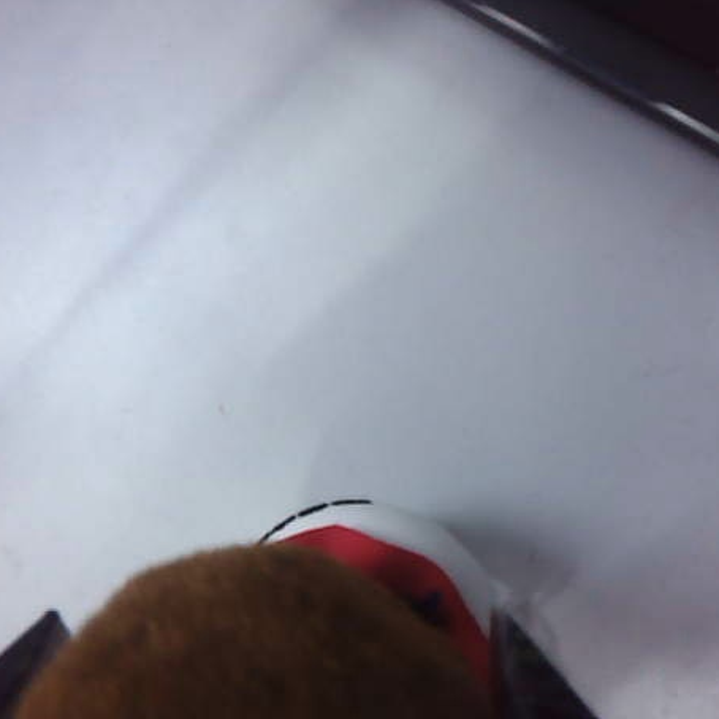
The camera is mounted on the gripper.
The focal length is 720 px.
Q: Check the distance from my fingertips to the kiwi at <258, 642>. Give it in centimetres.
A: 2 cm
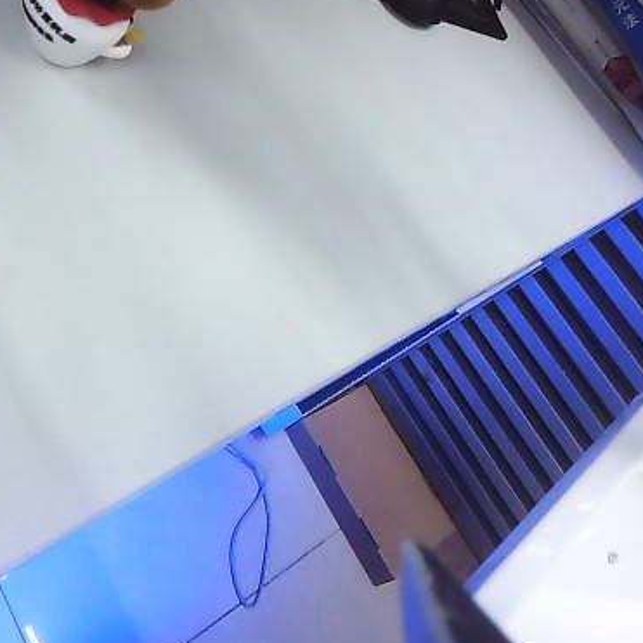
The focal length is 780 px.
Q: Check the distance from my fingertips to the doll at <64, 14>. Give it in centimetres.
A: 32 cm
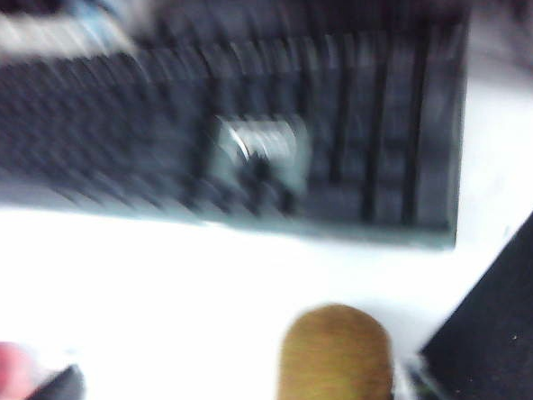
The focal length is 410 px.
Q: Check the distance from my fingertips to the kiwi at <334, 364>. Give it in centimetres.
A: 9 cm
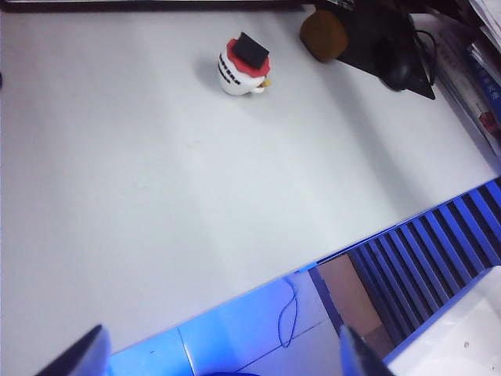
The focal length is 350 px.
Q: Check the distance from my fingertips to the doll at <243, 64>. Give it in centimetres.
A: 32 cm
